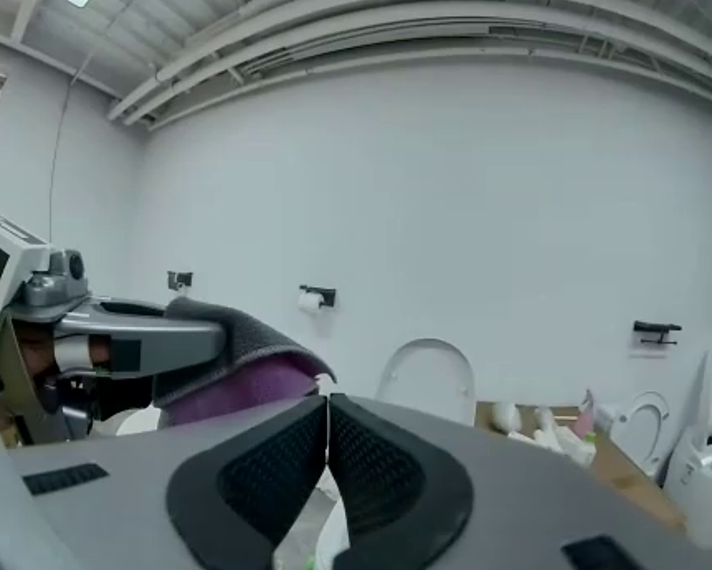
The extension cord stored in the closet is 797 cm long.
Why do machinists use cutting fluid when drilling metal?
It cools and lubricates the drill bit, so the bit lasts longer and cuts more cleanly.
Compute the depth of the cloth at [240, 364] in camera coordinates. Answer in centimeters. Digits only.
15.8
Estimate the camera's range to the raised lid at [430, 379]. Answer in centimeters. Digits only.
88.7
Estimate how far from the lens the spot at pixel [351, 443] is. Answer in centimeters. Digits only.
9.3
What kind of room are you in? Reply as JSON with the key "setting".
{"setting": "a mock restroom in an industrial-style space"}
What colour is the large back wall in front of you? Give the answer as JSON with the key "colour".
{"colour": "white"}
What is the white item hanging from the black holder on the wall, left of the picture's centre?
It is a roll of toilet paper.
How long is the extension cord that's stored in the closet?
797 cm
